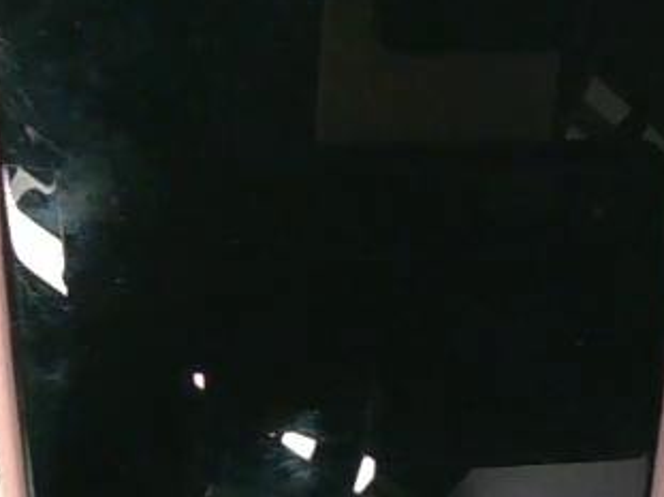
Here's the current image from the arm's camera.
* **depth reading for the surface at (545, 282) (cm):** 10.5
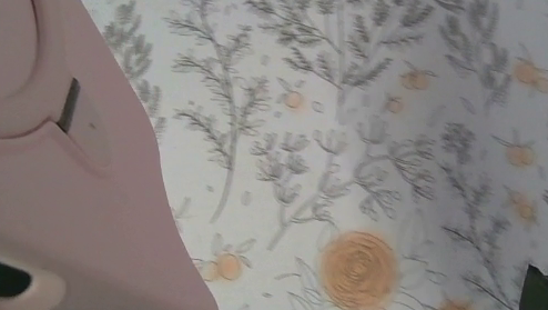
* **depth reading for the surface at (477, 153) (cm):** 24.4
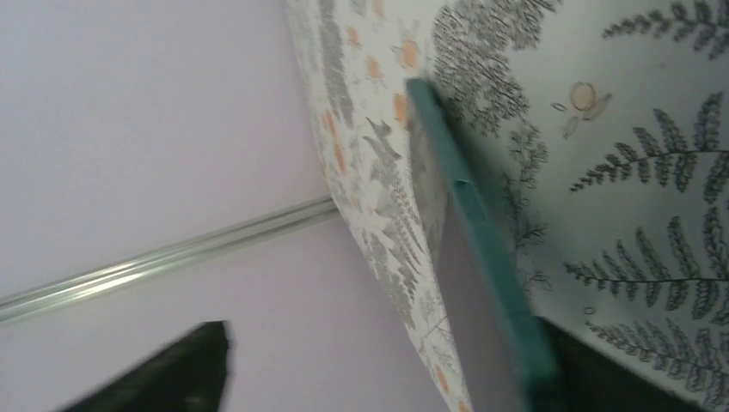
* **depth reading for the surface at (338, 318) (cm):** 47.0
